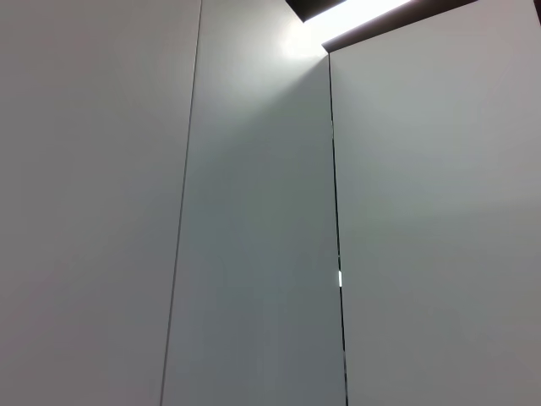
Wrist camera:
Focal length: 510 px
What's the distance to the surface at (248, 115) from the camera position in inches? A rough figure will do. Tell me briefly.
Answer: Maybe 31 in.
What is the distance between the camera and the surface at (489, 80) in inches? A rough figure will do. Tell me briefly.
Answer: Approximately 35 in.
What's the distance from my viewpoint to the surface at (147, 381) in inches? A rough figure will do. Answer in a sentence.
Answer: Its depth is about 20 in.
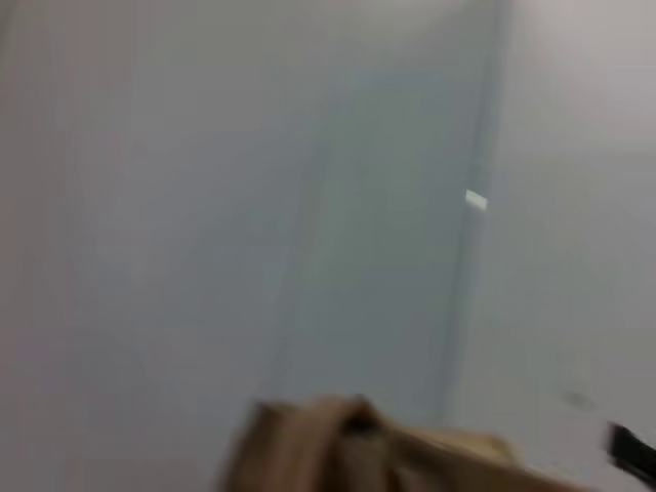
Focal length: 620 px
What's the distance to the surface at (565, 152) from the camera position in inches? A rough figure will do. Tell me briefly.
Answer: Maybe 39 in.
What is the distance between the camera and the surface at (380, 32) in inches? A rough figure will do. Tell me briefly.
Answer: Approximately 35 in.
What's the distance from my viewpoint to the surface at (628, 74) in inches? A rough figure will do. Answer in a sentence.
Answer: Its depth is about 37 in.
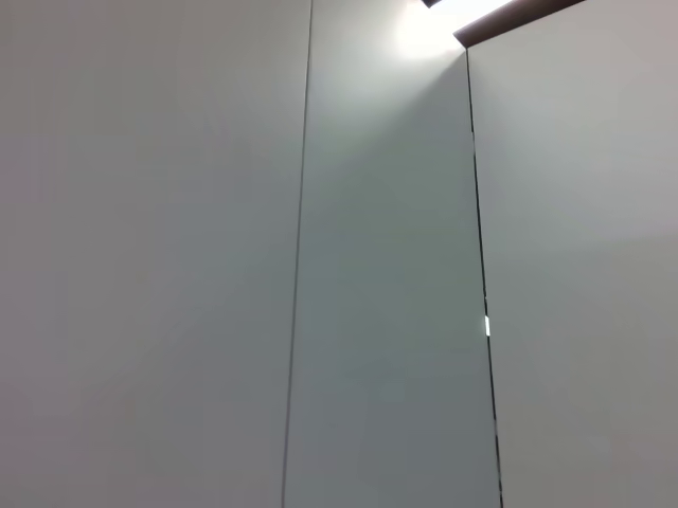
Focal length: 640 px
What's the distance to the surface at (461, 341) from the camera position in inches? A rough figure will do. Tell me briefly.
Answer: Maybe 35 in.
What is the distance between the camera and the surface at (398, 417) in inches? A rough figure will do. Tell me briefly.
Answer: Approximately 29 in.
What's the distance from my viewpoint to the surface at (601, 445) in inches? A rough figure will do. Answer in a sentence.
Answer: Its depth is about 31 in.
